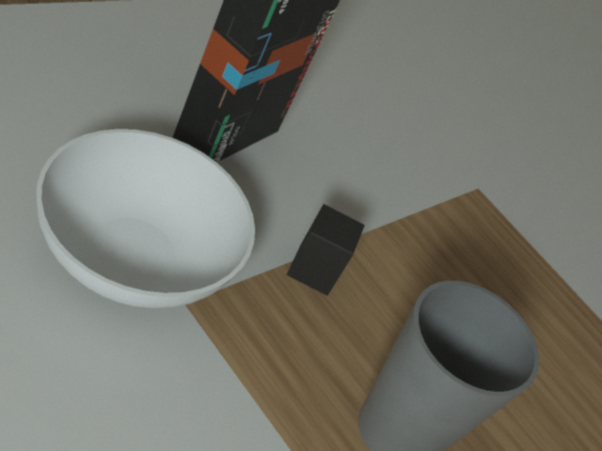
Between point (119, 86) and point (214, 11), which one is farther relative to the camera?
point (214, 11)

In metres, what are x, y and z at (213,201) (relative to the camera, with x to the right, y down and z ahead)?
(-0.061, -0.017, 0.686)

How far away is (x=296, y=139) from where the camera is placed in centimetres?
80.7

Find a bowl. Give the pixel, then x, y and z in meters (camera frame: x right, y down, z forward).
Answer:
[143, 218], at (-0.109, -0.005, 0.683)

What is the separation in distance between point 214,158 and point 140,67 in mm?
113

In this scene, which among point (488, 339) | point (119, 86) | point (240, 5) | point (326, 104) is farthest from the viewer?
point (326, 104)

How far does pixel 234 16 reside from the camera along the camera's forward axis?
0.66 metres

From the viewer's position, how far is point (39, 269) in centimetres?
62.8

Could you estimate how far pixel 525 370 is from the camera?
579 mm

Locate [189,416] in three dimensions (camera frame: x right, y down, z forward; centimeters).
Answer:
(-6.7, 11.6, 59.6)

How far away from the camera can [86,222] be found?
661 millimetres

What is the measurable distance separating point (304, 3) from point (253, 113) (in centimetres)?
10.3

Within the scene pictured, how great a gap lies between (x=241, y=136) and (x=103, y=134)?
0.12 m

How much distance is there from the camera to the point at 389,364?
1.943 feet

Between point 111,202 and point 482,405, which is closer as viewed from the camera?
point 482,405

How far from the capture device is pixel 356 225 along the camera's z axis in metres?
0.69

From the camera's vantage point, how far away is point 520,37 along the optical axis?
3.463 ft

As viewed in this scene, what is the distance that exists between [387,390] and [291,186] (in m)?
0.22
